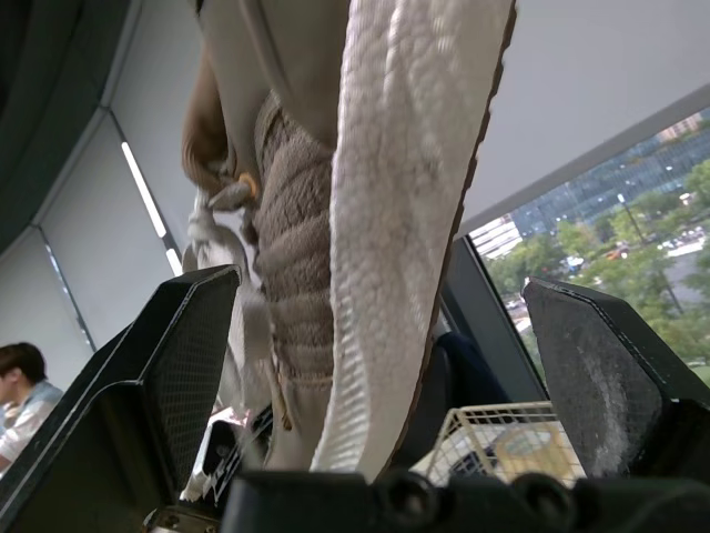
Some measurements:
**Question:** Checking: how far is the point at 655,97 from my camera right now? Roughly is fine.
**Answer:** approx. 72 cm

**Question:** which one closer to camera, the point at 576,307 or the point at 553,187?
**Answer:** the point at 576,307

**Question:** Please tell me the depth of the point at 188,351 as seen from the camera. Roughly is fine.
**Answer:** approx. 7 cm

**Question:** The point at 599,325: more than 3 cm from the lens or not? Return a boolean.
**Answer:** true

